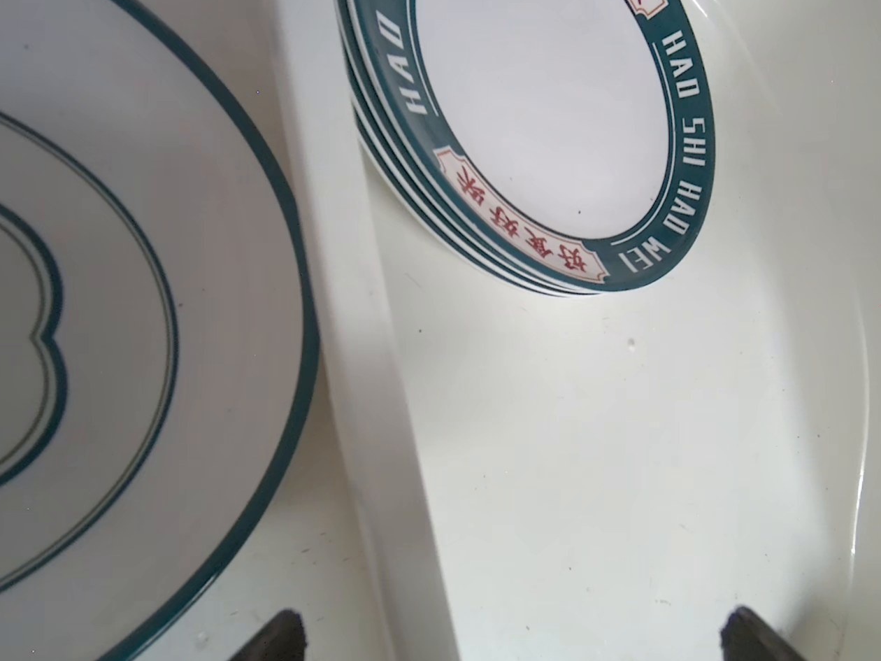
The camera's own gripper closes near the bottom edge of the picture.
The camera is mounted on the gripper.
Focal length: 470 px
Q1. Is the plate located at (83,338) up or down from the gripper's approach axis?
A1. up

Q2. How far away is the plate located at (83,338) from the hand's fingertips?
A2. 0.127m

